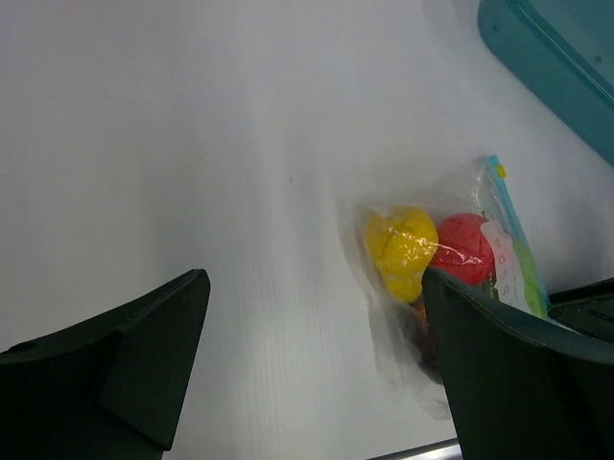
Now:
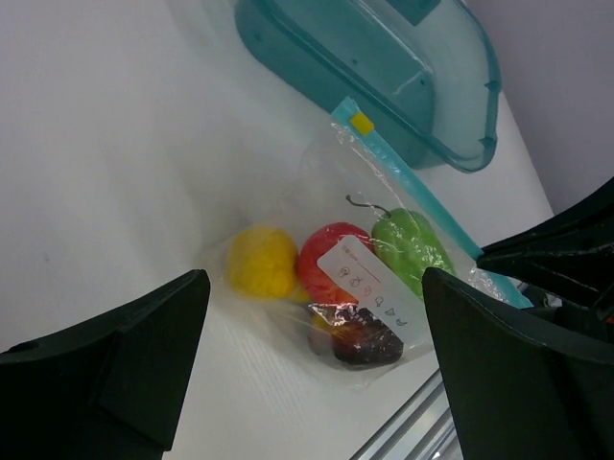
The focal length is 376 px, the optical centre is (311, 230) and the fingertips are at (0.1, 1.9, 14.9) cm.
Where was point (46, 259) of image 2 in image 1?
[290, 180]
